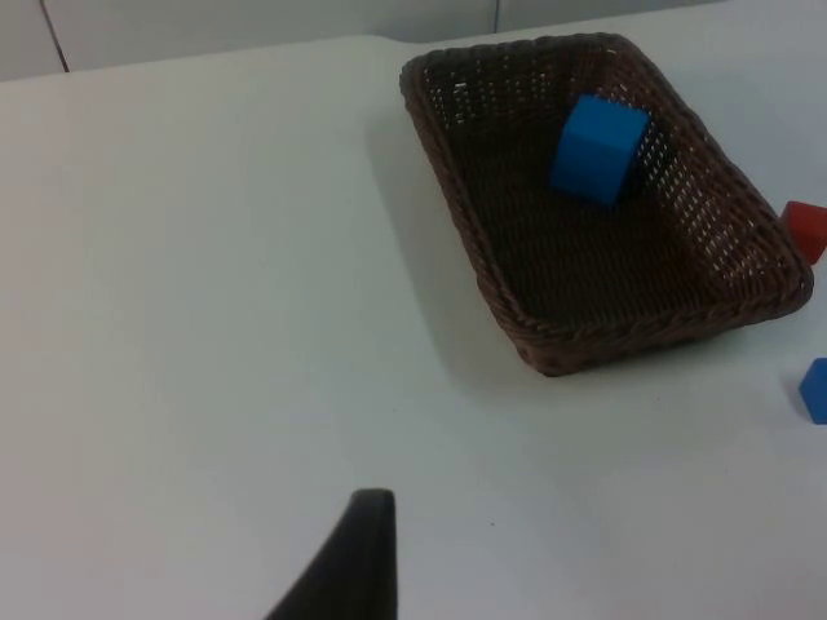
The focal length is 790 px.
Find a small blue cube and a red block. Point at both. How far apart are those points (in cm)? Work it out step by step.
Small blue cube: pixel (601, 136), depth ≈ 54.0 cm
Red block: pixel (805, 220), depth ≈ 54.6 cm
Difference in the image plane ≈ 15.1 cm
Depth difference = 54.6 - 54.0 = 0.6 cm
Distance = √(difference in the image plane² + depth difference²) = √(15.1² + 0.6²) = 15.1 cm
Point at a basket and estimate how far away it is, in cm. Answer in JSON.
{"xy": [693, 258], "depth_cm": 54.1}
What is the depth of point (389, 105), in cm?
67.3
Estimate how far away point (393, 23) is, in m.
0.74
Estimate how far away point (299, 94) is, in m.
0.68
